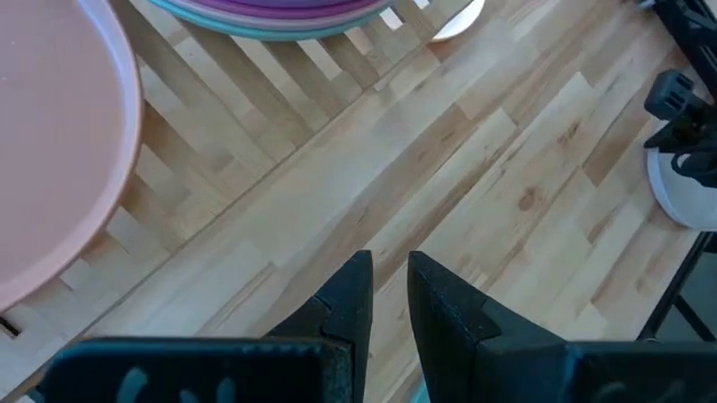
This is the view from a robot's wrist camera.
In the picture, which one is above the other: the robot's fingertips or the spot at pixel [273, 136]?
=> the spot at pixel [273, 136]
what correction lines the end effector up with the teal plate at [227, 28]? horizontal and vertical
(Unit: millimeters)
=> left: 71, then up: 75
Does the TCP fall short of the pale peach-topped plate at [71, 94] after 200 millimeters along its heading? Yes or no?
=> no
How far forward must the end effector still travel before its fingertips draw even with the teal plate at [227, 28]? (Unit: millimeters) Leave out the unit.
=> 85
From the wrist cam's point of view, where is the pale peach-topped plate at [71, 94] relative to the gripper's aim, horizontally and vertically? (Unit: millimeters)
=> left: 144, then up: 47
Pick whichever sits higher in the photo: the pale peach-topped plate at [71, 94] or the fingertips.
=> the pale peach-topped plate at [71, 94]
